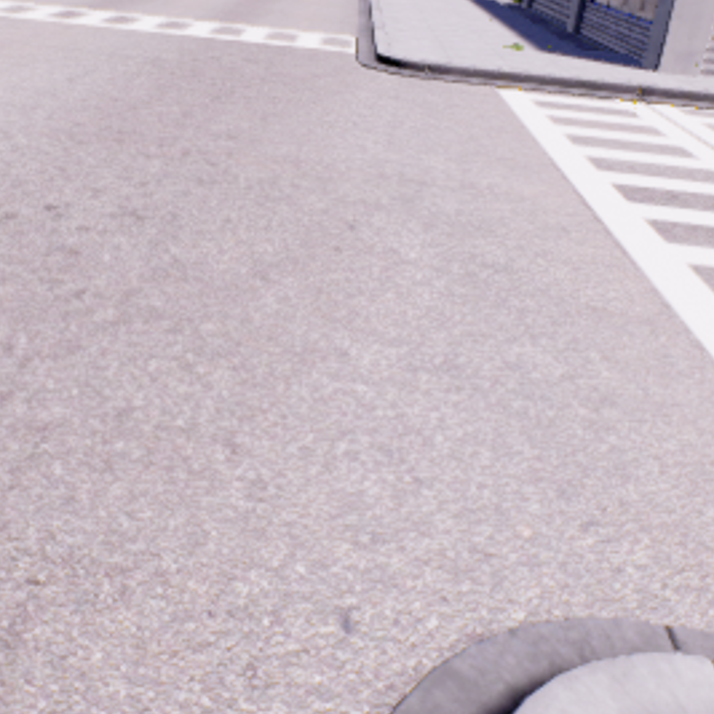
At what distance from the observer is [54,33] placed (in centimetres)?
1749

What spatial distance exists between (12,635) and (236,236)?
496cm

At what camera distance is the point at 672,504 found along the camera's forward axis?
5353 mm

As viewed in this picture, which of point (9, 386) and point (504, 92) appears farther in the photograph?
point (504, 92)

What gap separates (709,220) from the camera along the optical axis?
1055 cm

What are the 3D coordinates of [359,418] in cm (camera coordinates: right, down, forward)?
(-2, 34, 561)

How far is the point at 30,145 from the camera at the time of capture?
9.82 m

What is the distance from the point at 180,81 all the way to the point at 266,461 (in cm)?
1104

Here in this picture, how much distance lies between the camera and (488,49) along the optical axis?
67.3ft

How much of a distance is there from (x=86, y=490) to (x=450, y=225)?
221 inches

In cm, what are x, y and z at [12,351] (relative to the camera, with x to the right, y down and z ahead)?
(-236, -5, 563)

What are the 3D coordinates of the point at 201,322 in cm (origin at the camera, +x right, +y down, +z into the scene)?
(-120, -29, 642)

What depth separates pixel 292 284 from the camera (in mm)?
7266

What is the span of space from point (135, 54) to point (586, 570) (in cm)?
1462

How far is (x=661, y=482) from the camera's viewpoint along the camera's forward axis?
5525 mm

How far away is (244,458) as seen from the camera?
198 inches

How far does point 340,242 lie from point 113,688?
539 cm

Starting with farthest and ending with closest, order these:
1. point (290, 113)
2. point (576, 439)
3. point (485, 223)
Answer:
point (290, 113) → point (485, 223) → point (576, 439)

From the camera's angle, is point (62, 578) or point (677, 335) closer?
point (62, 578)

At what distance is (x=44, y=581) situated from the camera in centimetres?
398

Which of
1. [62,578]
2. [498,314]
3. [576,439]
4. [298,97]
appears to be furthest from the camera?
[298,97]

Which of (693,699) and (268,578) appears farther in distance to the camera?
(268,578)

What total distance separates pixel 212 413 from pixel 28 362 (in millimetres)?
1328
